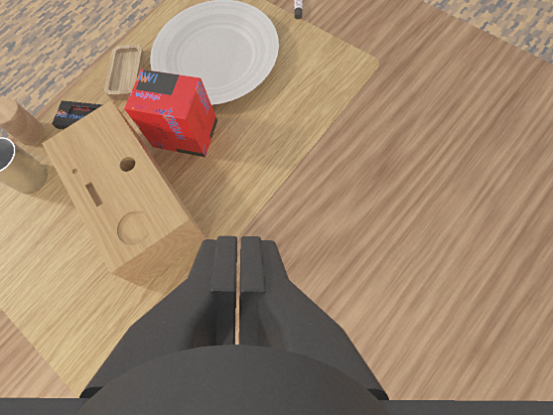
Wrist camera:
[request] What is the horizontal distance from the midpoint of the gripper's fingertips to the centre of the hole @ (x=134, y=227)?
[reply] Approx. 16.9 centimetres.
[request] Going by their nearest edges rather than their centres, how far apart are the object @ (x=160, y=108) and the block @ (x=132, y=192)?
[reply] Approx. 0.7 centimetres.
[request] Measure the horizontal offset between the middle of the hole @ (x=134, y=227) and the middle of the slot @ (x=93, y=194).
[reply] Approx. 6.0 centimetres.
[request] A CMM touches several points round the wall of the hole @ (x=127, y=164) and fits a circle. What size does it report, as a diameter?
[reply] Approx. 1.7 centimetres.
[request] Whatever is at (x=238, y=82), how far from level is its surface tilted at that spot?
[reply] Approx. 23 degrees.
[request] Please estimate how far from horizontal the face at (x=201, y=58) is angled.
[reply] Approx. 0 degrees.
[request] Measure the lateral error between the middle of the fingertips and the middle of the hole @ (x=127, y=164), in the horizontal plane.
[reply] Approx. 22.4 centimetres.
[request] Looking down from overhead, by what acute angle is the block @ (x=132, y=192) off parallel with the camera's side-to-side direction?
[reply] Approx. 54 degrees.
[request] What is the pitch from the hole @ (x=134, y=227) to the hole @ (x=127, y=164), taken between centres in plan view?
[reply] Approx. 7.1 centimetres.
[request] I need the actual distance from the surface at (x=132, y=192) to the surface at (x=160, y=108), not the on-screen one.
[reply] Approx. 9.2 centimetres.
